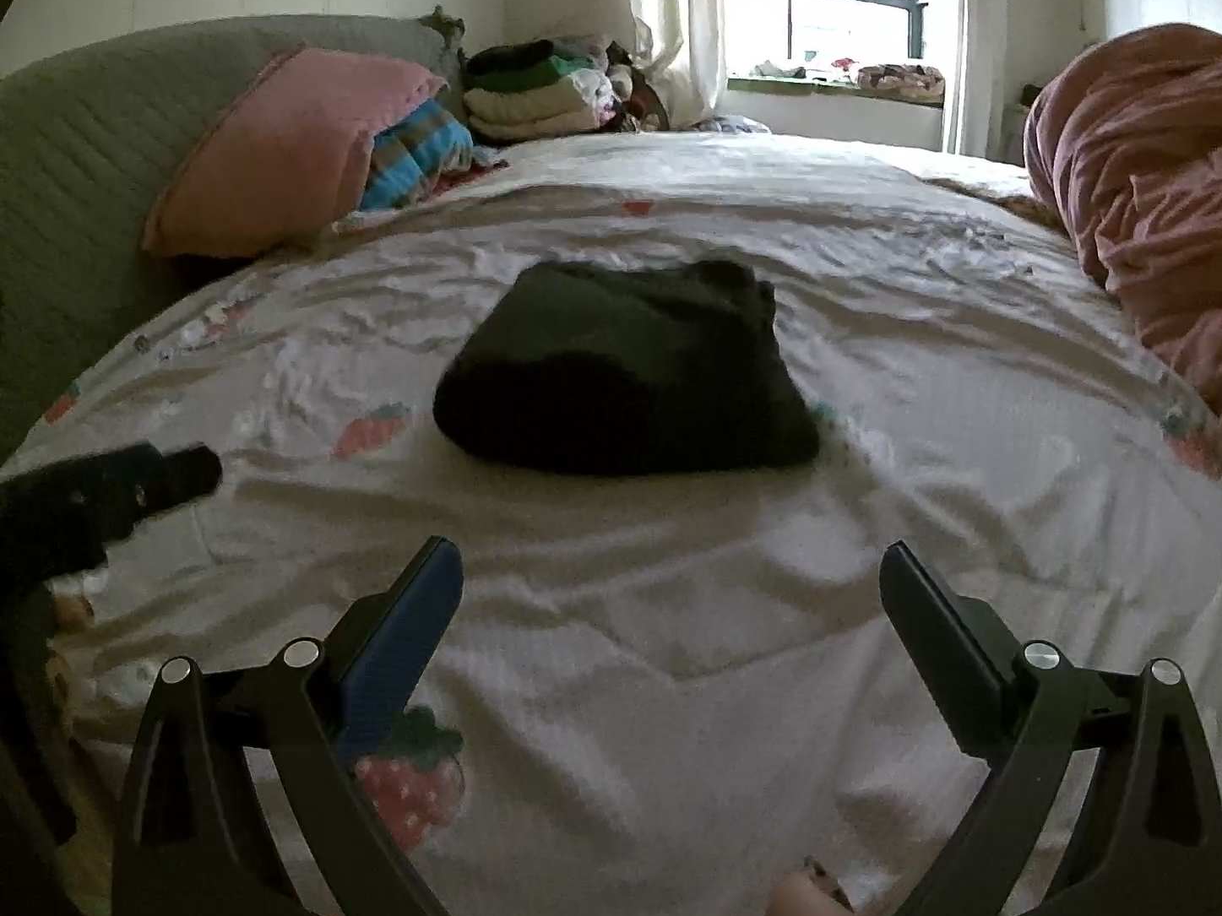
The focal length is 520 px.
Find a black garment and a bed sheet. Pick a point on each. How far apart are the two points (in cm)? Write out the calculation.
Black garment: pixel (593, 370), depth ≈ 25.1 cm
Bed sheet: pixel (677, 682), depth ≈ 16.1 cm
Gap across the image ≈ 11.9 cm
Depth gap = 25.1 − 16.1 = 9.0 cm
Total distance = √(gap across the image² + depth gap²) = √(11.9² + 9.0²) = 14.9 cm
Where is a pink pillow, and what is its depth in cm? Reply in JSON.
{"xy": [284, 164], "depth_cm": 59.6}
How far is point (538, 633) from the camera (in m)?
0.177
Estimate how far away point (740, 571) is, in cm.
20.0
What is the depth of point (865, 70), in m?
2.292
